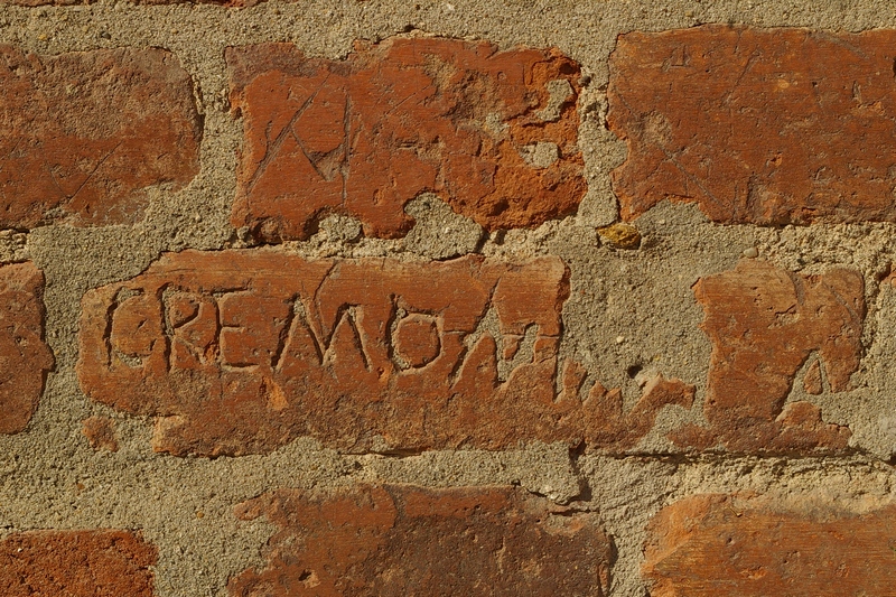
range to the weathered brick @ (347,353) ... 378 mm
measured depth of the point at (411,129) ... 377 mm
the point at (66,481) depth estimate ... 380 mm
